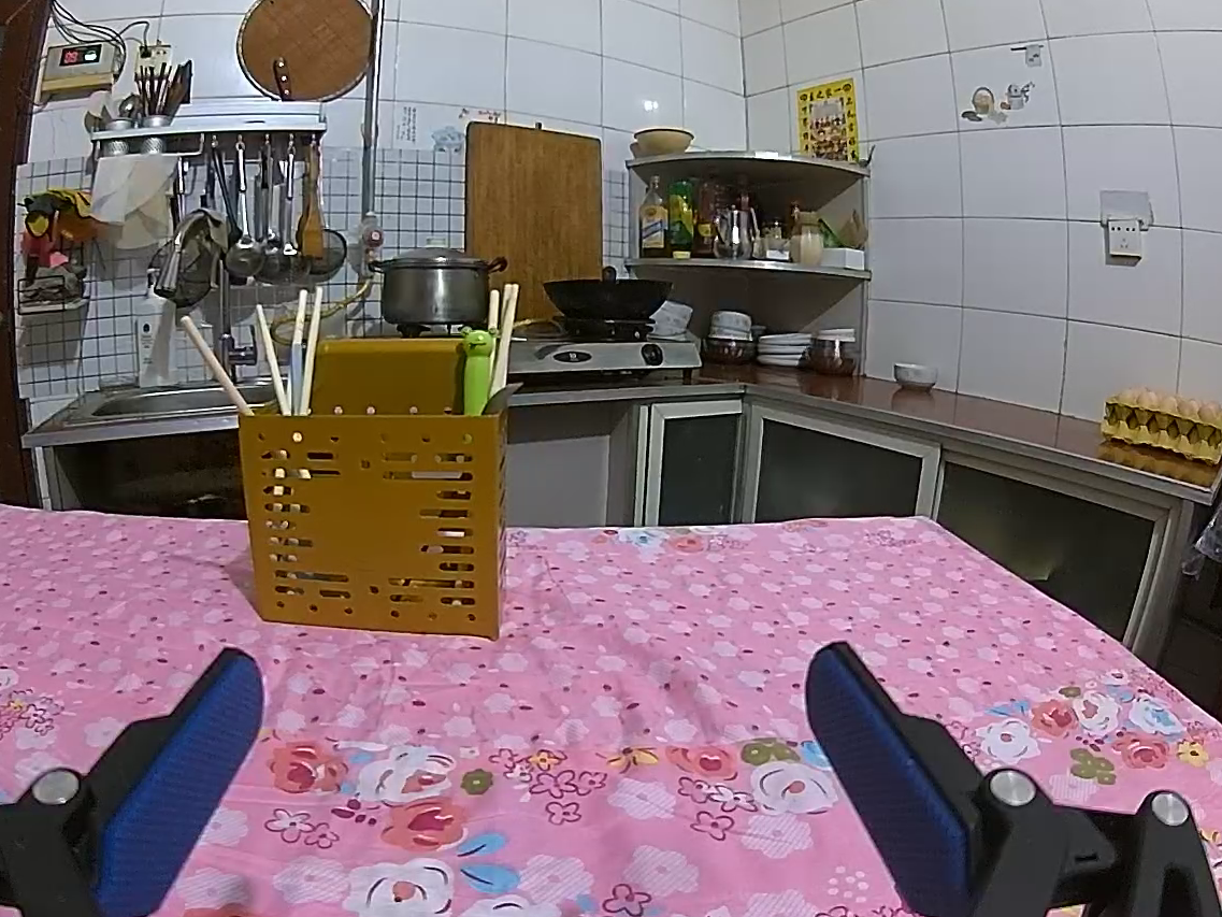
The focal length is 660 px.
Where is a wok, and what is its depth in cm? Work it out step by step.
Position in the image: (585, 299)
Opposite edges: (547, 294), (669, 294)
Span in pixels = 669 - 547 = 122 px
True span ≈ 29.4 cm
Distance = focal length × true span / span in pixels = 660 × 29.4 / 122 = 159.0 cm
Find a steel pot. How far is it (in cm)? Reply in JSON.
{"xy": [430, 284], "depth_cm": 135.8}
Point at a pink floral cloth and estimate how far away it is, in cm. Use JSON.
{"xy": [561, 880], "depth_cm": 19.4}
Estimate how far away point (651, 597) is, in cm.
42.3
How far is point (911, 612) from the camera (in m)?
0.379
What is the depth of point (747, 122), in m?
2.081
